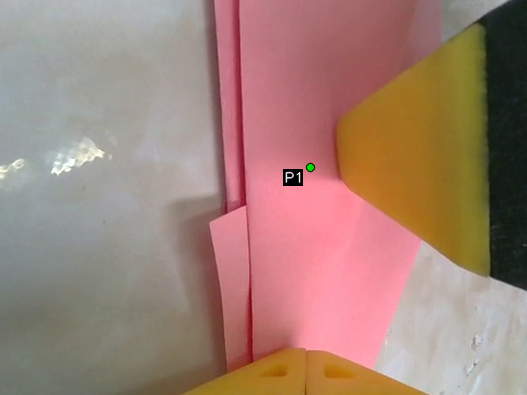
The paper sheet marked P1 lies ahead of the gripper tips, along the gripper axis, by 0.025 metres.
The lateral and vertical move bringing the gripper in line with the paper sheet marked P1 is 0.001 metres to the right and 0.038 metres up.
